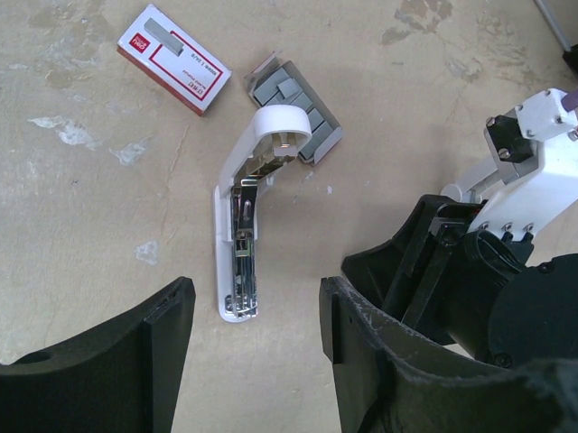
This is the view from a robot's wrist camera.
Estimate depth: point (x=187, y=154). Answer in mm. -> 279
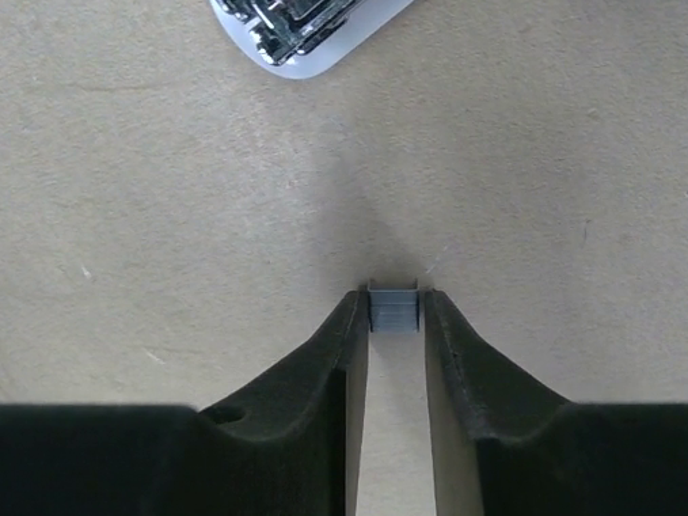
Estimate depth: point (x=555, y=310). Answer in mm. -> 150
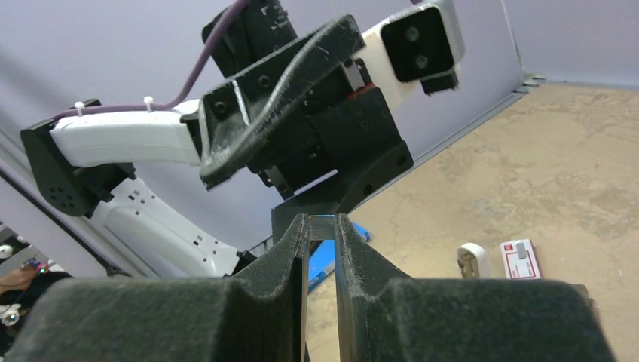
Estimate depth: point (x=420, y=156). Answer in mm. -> 824
